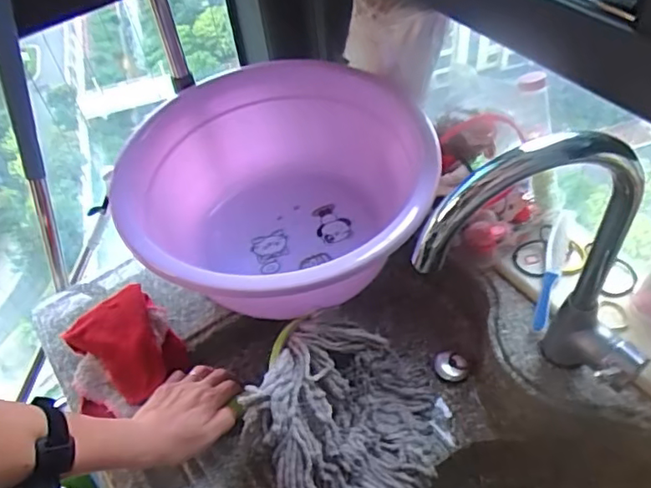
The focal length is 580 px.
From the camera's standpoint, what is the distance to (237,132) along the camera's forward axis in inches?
33.41

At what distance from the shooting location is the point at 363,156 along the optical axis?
2.739 ft

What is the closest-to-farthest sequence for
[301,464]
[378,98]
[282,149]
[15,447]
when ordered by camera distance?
[15,447]
[301,464]
[378,98]
[282,149]

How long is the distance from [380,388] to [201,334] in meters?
0.237

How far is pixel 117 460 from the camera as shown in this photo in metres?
0.567

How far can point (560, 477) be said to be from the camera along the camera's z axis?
0.720 meters

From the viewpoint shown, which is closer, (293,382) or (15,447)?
(15,447)

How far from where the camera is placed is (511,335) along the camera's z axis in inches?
27.40

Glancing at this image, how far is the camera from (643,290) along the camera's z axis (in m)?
0.674

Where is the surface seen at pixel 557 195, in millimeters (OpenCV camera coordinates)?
(306, -63, 764)

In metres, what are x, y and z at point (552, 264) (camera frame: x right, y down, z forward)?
(0.292, 0.026, 0.746)

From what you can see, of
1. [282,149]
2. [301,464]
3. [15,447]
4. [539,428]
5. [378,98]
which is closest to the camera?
[15,447]

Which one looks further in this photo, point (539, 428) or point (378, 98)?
point (378, 98)

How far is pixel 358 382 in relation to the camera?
0.692 metres

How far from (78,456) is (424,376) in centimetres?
42.6

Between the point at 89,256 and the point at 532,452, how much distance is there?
80.6cm

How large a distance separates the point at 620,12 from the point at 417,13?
0.304m

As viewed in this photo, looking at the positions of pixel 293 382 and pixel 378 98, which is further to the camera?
pixel 378 98

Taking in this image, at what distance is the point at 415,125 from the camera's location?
0.738m

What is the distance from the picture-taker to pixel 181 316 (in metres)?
0.774

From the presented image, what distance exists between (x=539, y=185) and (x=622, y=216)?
0.265m

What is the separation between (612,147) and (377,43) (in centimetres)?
46.0

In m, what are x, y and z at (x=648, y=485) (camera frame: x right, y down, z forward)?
(0.371, 0.278, 0.667)
